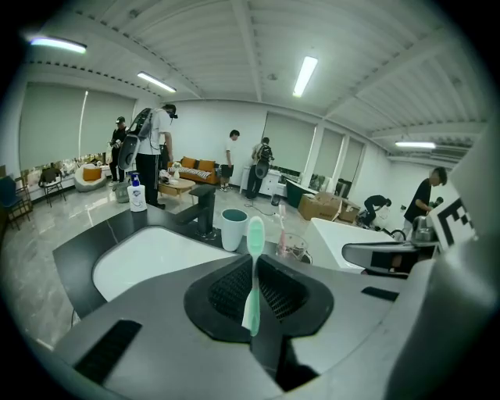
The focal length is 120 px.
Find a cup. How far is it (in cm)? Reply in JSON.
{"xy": [231, 233], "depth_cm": 32.1}
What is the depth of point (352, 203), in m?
2.839
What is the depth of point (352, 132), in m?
2.824
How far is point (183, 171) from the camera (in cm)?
311.5
